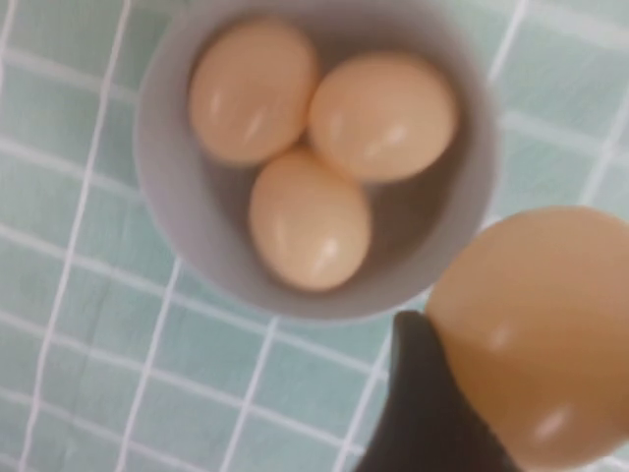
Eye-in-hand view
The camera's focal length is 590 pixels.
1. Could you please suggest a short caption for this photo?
Gathering eggs over checked cloth
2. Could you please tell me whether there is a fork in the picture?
No, there isn't.
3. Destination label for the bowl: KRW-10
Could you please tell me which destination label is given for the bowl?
The destination label for the bowl is KRW-10.
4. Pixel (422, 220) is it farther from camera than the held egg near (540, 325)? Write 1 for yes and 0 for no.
1
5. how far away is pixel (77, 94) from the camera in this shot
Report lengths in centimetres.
That's 25.5 cm.
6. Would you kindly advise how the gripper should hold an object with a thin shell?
Gently, with a light grip
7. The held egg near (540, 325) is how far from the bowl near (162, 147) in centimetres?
My estimate is 15.7 cm.
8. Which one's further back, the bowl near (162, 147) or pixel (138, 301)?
Pixel (138, 301).
